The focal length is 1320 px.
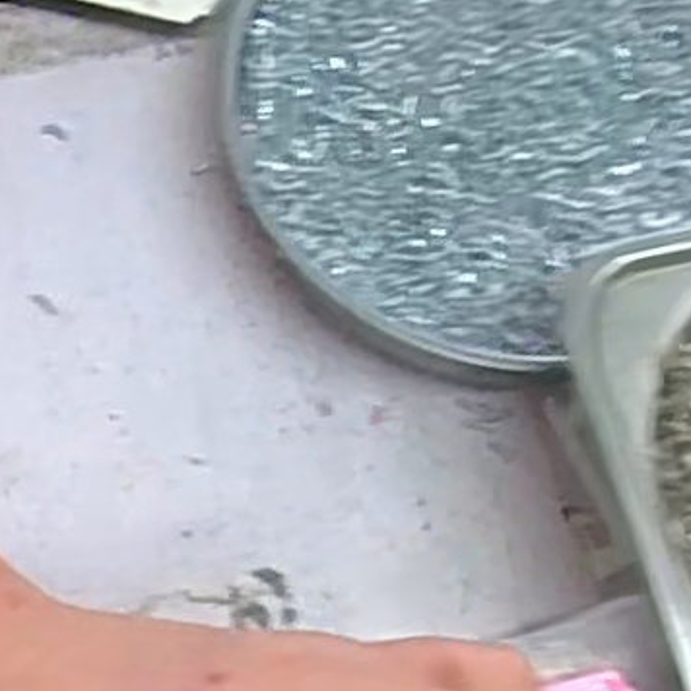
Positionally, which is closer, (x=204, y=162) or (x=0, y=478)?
(x=0, y=478)

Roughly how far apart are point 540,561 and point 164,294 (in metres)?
0.108

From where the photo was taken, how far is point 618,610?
0.862 feet

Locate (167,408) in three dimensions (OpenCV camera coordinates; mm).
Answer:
(-41, 15, 303)

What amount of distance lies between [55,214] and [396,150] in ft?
0.277

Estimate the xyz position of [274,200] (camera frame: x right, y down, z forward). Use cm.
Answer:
(-1.7, -3.4, 31.1)

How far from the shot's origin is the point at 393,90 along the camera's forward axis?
0.325m

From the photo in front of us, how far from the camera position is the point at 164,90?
335mm

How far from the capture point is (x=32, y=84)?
0.332 m

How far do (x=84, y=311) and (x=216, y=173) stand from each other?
48 mm

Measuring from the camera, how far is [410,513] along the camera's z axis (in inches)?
11.81

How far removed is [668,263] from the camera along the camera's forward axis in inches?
11.10

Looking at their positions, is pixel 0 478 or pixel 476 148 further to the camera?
pixel 476 148

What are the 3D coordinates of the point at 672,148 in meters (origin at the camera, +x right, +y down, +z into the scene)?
(0.078, -0.047, 0.320)

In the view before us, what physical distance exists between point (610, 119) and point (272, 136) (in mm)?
83

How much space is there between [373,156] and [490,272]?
0.041m

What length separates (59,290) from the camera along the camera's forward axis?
0.311 meters

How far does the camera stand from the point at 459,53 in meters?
0.330

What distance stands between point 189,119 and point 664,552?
158 millimetres

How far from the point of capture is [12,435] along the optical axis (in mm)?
295

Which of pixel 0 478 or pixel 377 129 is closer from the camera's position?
pixel 0 478
